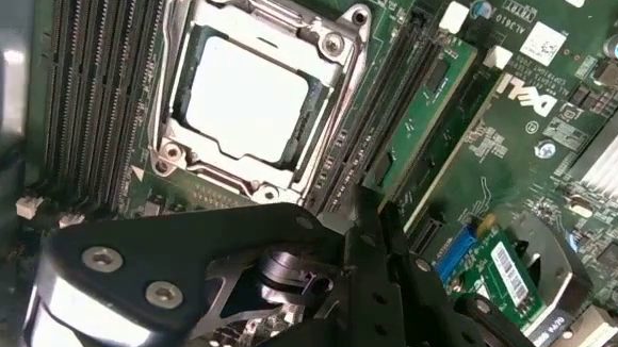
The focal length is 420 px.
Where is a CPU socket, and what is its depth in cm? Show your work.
Pixel: (263, 72)
Opposite edges: (168, 75), (346, 110)
Size in the image = sqrt((346 - 168)^2 + (110 - 75)^2) = 181 px
Physical size ≈ 7.4 cm
Depth = focal length * physical size / size in the image = 420 * 7.4 / 181 = 17.2 cm
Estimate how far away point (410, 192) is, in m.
0.173
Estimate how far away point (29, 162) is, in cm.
20.1
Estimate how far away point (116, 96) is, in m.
0.181
